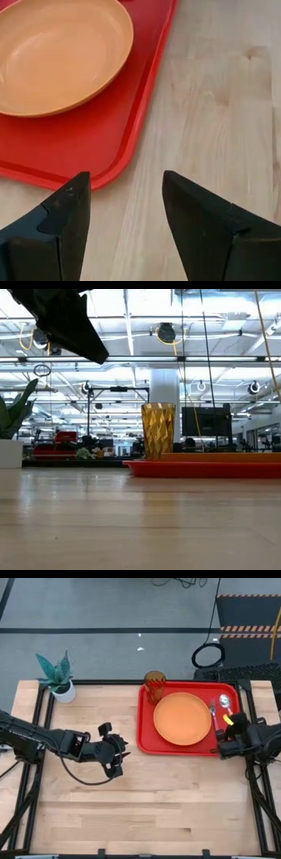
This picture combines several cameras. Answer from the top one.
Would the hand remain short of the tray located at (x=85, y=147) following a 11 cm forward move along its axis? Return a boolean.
True
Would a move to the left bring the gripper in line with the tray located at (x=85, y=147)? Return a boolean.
True
